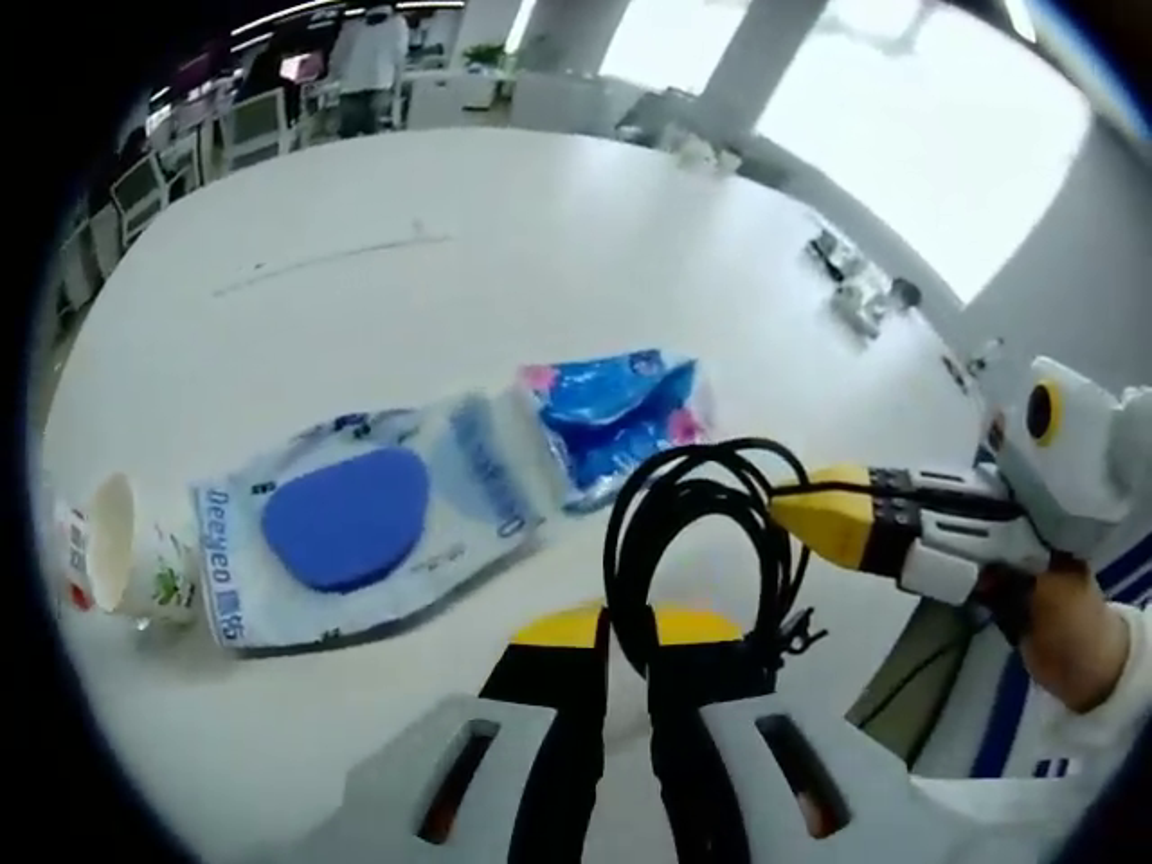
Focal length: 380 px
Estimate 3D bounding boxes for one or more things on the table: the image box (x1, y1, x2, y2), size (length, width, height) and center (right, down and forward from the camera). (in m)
blue plastic tissue pack: [517, 349, 713, 513], [0.162, 0.105, 0.039], [0.037, -0.027, 0.268] m

